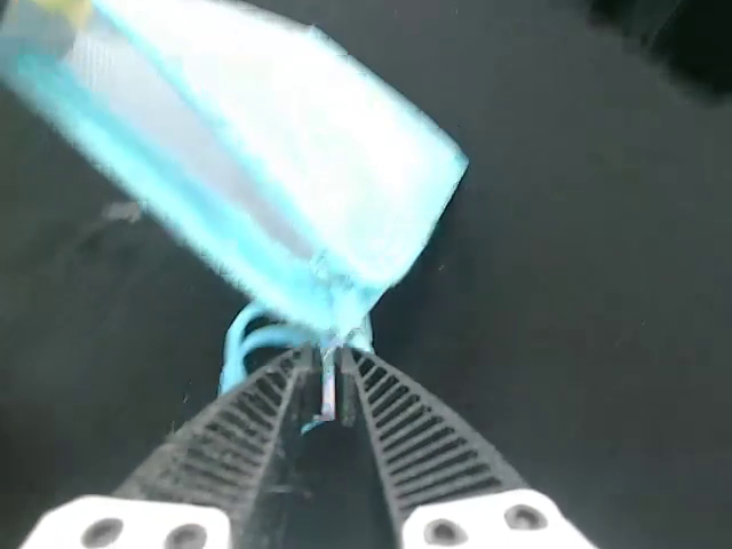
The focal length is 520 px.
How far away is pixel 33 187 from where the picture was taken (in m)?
0.252

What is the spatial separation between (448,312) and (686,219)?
6.95 inches

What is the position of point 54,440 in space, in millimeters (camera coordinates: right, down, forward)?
(-125, 71, 214)

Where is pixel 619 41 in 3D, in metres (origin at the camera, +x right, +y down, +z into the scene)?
(0.190, -0.166, 0.379)

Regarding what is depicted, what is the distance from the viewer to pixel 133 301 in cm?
24.1

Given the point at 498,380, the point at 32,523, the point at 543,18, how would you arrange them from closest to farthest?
the point at 32,523, the point at 498,380, the point at 543,18

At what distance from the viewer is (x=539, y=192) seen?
0.313 metres

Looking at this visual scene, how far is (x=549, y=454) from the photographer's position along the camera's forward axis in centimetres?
25.6

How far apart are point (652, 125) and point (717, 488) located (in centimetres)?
22.9

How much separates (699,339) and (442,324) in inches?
6.08

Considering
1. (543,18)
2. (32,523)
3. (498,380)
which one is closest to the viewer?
(32,523)

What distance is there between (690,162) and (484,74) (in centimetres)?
15.0

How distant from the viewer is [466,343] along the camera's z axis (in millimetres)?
269

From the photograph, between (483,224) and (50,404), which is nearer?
(50,404)

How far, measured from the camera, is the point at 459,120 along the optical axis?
0.322 metres

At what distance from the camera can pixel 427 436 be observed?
0.319 feet

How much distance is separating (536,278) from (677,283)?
90 mm

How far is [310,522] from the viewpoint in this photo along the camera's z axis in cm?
22.3

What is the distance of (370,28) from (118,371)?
0.833 ft

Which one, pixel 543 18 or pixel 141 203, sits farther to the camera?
pixel 543 18

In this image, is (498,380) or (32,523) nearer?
(32,523)

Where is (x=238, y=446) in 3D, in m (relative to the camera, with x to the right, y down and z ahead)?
(-0.022, 0.032, 0.094)

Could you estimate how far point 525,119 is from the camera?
0.333m
